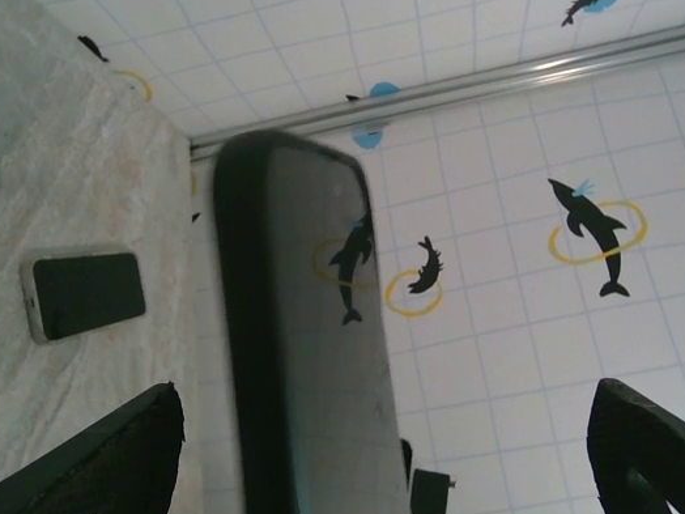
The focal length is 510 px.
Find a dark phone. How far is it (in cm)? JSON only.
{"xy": [83, 292], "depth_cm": 46.8}
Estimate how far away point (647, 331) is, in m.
0.664
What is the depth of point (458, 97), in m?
0.772
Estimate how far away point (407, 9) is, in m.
0.626
